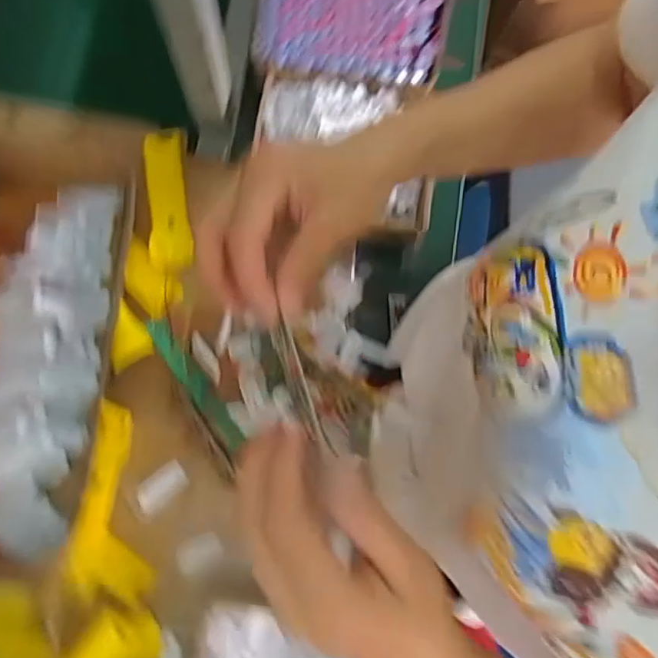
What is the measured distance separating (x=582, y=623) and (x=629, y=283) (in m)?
0.129

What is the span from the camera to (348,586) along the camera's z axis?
239 millimetres

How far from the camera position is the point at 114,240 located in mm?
622

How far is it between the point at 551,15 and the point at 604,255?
106.7 cm

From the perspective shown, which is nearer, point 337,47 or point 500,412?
point 500,412

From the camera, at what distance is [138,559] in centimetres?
57.3

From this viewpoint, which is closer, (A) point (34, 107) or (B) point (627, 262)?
(B) point (627, 262)

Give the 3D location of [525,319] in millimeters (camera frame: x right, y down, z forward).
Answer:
(86, -5, 251)

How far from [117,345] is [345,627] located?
1.474 ft

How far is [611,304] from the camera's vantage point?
0.731 feet

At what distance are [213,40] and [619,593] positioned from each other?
0.514 m

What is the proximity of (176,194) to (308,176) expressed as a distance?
1.369 ft

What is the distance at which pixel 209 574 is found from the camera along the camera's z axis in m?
0.597

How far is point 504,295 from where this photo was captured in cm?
26.6

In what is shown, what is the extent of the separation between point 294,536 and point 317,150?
19.4 cm

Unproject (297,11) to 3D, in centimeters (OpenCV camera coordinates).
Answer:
(-4.0, -37.9, 64.5)

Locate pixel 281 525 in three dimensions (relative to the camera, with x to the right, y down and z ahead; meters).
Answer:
(-0.022, 0.085, 0.239)

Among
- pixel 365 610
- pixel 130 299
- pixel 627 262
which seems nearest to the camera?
pixel 627 262

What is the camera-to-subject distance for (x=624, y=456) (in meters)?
0.215

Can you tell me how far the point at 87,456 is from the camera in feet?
1.760

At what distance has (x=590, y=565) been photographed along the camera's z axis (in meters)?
0.215

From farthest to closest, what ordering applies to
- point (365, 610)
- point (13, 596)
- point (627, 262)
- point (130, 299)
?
point (130, 299) > point (13, 596) > point (365, 610) > point (627, 262)

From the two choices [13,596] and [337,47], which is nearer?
[13,596]
